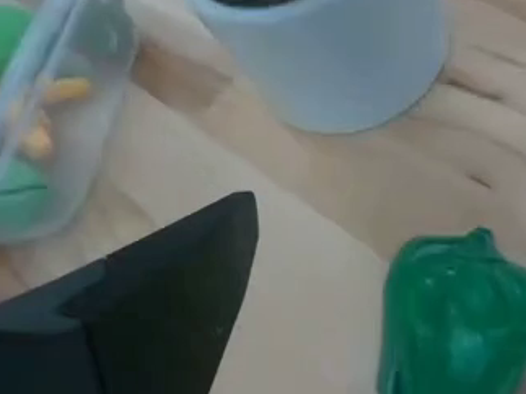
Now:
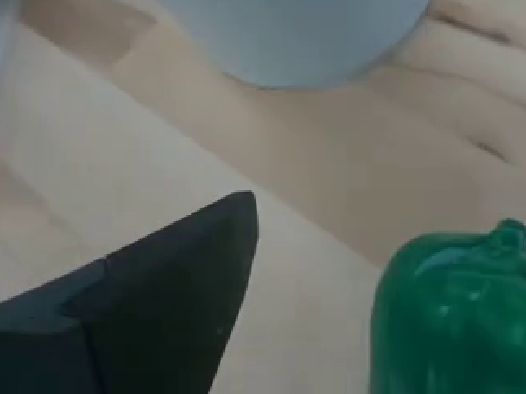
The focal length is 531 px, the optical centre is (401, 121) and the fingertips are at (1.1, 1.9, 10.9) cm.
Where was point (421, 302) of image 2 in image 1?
[413, 278]
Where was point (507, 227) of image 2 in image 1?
[478, 231]
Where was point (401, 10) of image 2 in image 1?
[417, 77]
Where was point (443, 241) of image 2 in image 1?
[431, 239]
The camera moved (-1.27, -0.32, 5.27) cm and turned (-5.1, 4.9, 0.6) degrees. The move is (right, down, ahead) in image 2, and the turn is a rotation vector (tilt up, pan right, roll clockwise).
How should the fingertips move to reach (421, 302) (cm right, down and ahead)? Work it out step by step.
Match in image 1: (413, 278)
Lens distortion: small
With the camera's turn undone = (413, 278) rotated by (5.1, -4.9, -0.6) degrees = (369, 228)
Shift in y = 228 - 302 = -74 px
Pixels from centre = 228 - 121 = 107 px
Depth = (focal length × move down - pixels from centre × move ahead) / shift = (531 × (-0.32) - 107 × 5.27) / (-74) = (-169.92 - 563.89) / (-74) = -733.81 / (-74) = 9.9 cm
Right of the camera = (x - centre x) × depth / focal length = (421 - 401) × 9.9 / 531 = 0.4 cm
Down from the camera = (y - centre y) × depth / focal length = (302 - 121) × 9.9 / 531 = 3.4 cm
From the fingertips = (right, down, depth) - fingertips = (0.4, 3.4, 9.9) - (1.1, 1.9, 10.9) = (-0.7, 1.5, -1.0) cm
Between the fingers? maybe
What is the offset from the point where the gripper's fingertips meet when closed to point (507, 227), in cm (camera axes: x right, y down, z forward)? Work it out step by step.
Match in image 1: (478, 231)
Lens distortion: small
With the camera's turn undone = (478, 231) rotated by (5.1, -4.9, -0.6) degrees = (432, 181)
Shift in x = 432 - 507 = -75 px
Pixels from centre = 432 - 401 = 31 px
Depth = (focal length × move right - pixels from centre × move ahead) / shift = (531 × (-1.27) - 31 × 5.27) / (-75) = (-674.37 - 163.37) / (-75) = -837.74 / (-75) = 11.2 cm
Right of the camera = (x - centre x) × depth / focal length = (507 - 401) × 11.2 / 531 = 2.2 cm
Down from the camera = (y - centre y) × depth / focal length = (227 - 121) × 11.2 / 531 = 2.2 cm
From the fingertips = (right, down, depth) - fingertips = (2.2, 2.2, 11.2) - (1.1, 1.9, 10.9) = (1.1, 0.3, 0.3) cm
Between the fingers? yes
